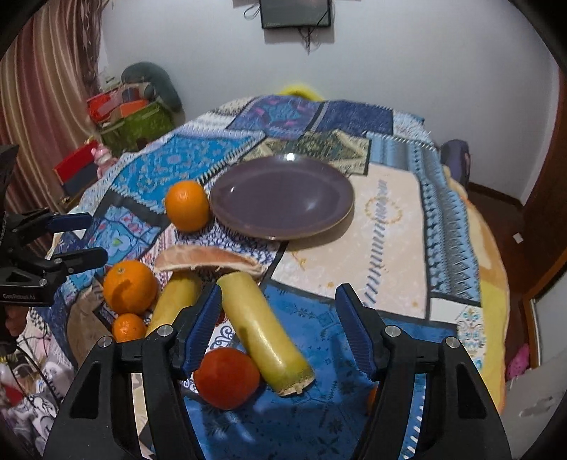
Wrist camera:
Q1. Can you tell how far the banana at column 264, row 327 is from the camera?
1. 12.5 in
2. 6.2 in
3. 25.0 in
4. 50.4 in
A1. 2. 6.2 in

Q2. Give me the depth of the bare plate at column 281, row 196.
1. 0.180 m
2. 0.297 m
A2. 2. 0.297 m

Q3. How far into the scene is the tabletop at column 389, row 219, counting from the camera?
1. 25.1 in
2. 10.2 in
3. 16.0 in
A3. 2. 10.2 in

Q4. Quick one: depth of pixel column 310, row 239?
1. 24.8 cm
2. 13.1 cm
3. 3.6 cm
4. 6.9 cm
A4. 1. 24.8 cm

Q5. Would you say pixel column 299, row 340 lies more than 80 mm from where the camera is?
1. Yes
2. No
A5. 1. Yes

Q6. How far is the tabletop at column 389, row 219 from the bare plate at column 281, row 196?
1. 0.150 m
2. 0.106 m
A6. 1. 0.150 m

